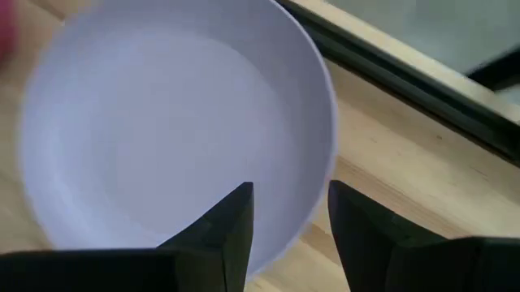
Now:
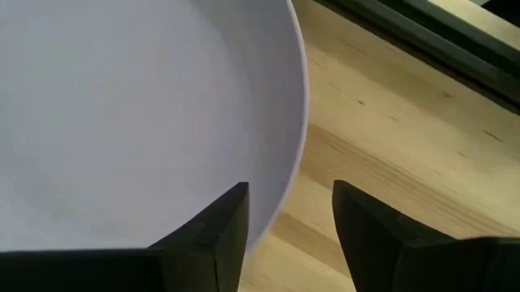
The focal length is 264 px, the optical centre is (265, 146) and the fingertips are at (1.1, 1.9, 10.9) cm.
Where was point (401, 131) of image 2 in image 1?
[404, 163]
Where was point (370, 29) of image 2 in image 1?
[375, 85]
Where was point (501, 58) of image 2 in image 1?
[473, 111]
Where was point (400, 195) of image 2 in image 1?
[402, 212]
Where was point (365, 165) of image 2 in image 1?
[374, 187]
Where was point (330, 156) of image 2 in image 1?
[347, 178]
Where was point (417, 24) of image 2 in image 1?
[410, 84]
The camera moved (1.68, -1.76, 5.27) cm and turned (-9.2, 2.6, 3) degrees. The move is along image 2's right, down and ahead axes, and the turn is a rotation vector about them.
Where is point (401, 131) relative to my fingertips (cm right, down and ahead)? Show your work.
Match in image 1: (404, 163)
Lens distortion: small
Corrected for the turn = (404, 163) rotated by (9.2, -2.6, -3) degrees = (389, 114)
Parallax in y = 114 - 131 = -17 px
Pixels from centre = 114 - 146 = -32 px
Depth = (focal length * move down - pixels from centre * move ahead) / parallax = (264 * (-1.76) - (-32) * 5.27) / (-17) = (-464.64 - (-168.64)) / (-17) = -296 / (-17) = 17.4 cm
Right of the camera = (x - centre x) * depth / focal length = (401 - 265) * 17.4 / 264 = 9.0 cm
Down from the camera = (y - centre y) * depth / focal length = (131 - 146) * 17.4 / 264 = -1.0 cm
Offset = (right, down, depth) - fingertips = (9.0, -1.0, 17.4) - (1.1, 1.9, 10.9) = (7.9, -2.9, 6.5) cm
Between the fingers? no
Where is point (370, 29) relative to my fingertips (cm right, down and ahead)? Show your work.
Match in image 1: (375, 85)
Lens distortion: small
Corrected for the turn = (375, 85) rotated by (9.2, -2.6, -3) degrees = (362, 34)
Parallax in x = 362 - 370 = -8 px, too small to triangulate
Estimated depth ≈ 16.4 cm
Right of the camera ≈ 6.6 cm
Down from the camera ≈ -7.4 cm
Offset = (right, down, depth) - fingertips = (6.6, -7.4, 16.4) - (1.1, 1.9, 10.9) = (5.5, -9.3, 5.5) cm
Between the fingers? no
